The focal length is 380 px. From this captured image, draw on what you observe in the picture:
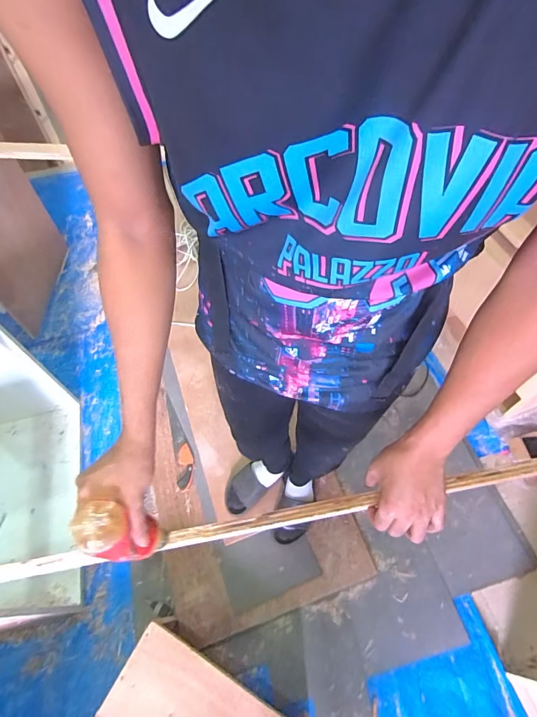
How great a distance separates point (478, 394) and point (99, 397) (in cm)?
136.1

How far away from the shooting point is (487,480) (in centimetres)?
54.9

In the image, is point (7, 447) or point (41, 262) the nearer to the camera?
point (7, 447)

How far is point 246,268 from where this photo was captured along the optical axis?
15.94 inches

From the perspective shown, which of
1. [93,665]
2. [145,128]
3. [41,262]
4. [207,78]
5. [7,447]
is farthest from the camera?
[41,262]

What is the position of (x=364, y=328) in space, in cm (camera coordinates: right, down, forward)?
(11.2, -3.5, 44.1)

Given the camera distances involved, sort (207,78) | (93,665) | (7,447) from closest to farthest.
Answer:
(207,78)
(93,665)
(7,447)

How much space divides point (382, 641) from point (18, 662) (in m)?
1.015

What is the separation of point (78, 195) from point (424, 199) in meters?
2.286

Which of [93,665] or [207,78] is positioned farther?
[93,665]

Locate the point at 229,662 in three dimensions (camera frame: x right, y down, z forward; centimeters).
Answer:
(-10.5, 82.3, 103.1)

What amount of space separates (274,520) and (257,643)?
2.432ft

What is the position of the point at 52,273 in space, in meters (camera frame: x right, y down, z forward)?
(-0.980, -0.387, 1.725)

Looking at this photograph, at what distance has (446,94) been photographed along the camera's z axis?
0.623ft

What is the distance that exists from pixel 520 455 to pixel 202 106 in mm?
1397

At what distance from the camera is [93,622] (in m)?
1.094

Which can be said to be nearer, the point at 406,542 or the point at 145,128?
the point at 145,128

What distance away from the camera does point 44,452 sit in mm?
1348

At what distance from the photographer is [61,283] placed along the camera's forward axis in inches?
69.02

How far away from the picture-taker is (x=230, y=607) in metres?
1.102

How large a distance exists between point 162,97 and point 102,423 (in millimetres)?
1343

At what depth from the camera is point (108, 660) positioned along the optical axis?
1047 millimetres

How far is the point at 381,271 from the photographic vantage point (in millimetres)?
312
